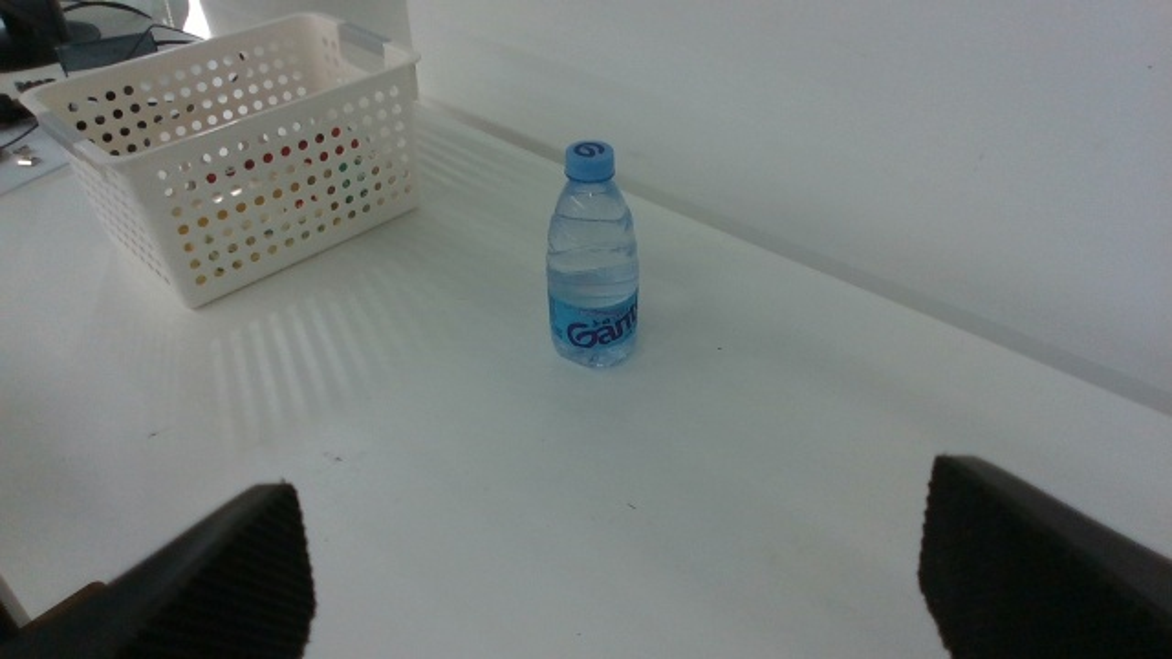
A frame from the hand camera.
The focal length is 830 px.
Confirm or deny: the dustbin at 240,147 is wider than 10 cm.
Yep
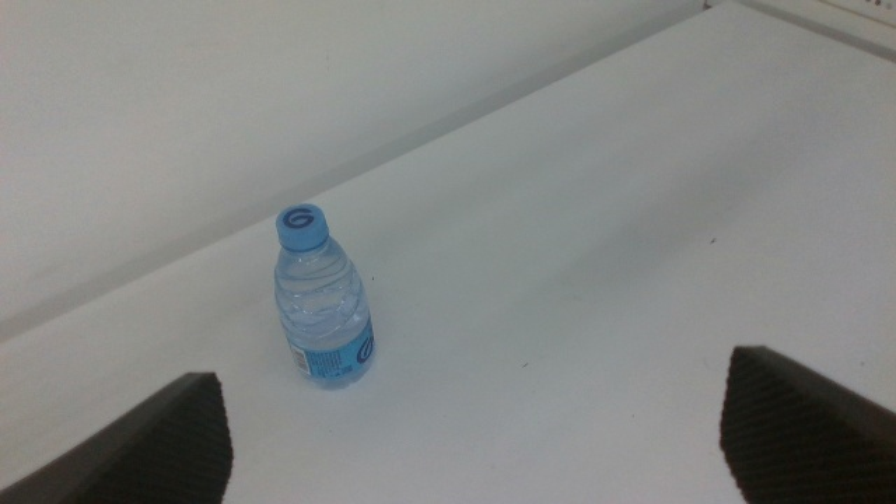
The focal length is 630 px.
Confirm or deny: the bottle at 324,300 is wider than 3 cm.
Yep
